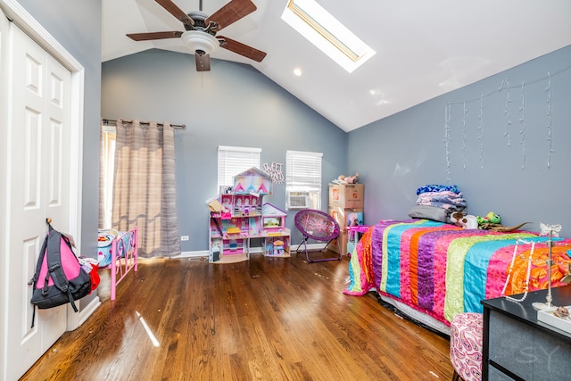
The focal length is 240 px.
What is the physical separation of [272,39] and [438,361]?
4.01m

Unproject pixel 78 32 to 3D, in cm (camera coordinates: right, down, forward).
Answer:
(-175, -134, 200)

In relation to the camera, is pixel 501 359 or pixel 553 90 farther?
pixel 553 90

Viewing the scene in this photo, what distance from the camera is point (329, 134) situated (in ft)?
16.1

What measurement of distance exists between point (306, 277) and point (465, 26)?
3.18 metres

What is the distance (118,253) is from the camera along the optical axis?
2803mm

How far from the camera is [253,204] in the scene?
4285 millimetres

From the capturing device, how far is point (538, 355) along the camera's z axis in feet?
2.86

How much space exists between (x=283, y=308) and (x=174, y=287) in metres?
1.39

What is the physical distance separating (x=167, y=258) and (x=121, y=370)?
8.34 ft

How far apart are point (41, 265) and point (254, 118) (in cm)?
356

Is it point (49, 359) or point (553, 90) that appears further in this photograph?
point (553, 90)

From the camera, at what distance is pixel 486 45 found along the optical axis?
2238mm

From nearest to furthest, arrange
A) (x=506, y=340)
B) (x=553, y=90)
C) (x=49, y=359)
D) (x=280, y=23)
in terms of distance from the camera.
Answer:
(x=506, y=340) < (x=49, y=359) < (x=553, y=90) < (x=280, y=23)

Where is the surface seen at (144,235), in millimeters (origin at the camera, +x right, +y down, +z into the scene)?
(-2212, 702, 3725)

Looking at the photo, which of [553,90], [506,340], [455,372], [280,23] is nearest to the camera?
[506,340]

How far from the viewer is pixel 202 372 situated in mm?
1521

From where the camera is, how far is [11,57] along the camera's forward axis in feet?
4.53

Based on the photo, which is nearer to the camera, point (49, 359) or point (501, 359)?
point (501, 359)

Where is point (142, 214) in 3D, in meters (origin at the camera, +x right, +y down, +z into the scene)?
(-2.25, 0.38, 3.72)

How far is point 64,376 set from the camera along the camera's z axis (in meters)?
1.47

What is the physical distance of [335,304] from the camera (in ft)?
8.09

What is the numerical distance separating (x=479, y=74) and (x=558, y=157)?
112 centimetres
